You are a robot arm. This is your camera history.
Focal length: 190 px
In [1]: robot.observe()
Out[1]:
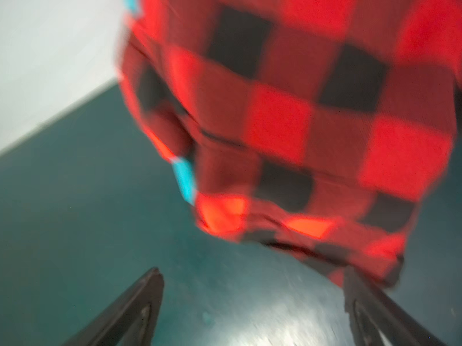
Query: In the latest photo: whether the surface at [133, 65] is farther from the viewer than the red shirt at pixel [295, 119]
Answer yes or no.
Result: yes
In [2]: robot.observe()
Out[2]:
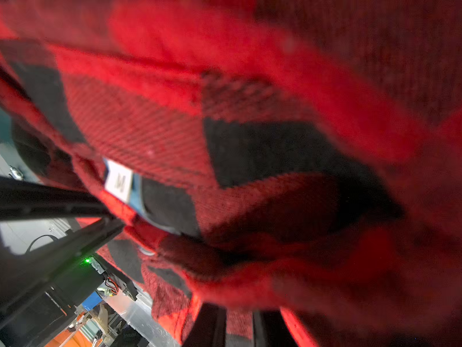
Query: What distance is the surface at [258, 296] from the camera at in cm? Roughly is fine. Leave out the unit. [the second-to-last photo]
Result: 25
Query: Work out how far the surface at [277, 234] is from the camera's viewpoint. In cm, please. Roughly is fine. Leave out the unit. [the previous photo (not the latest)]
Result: 18
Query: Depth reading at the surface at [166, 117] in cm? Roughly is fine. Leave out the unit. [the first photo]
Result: 16
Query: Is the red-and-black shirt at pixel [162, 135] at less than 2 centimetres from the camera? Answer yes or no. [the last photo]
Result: no
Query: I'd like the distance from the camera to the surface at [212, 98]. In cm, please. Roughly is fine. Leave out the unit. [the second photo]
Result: 4
